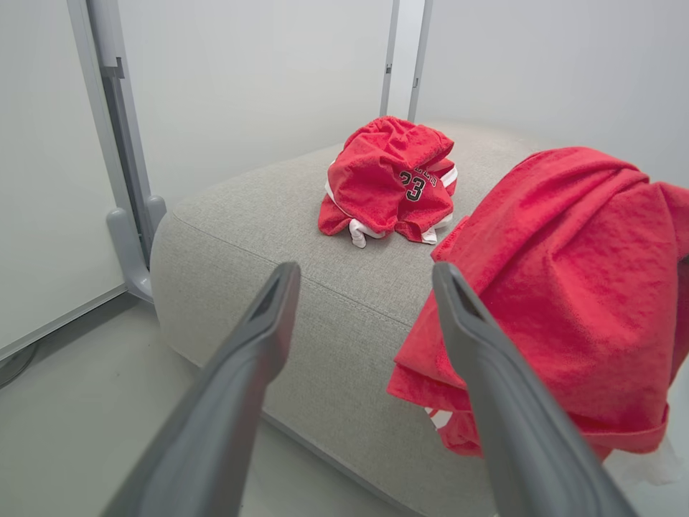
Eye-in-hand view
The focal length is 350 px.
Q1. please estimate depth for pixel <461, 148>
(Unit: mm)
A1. 735 mm

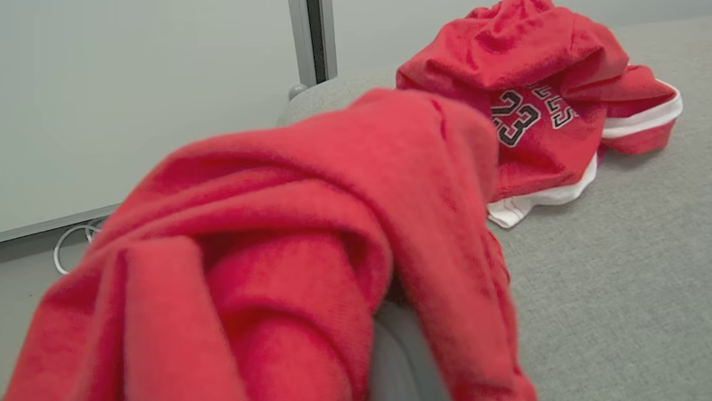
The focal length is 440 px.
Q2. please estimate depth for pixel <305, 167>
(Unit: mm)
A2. 68 mm

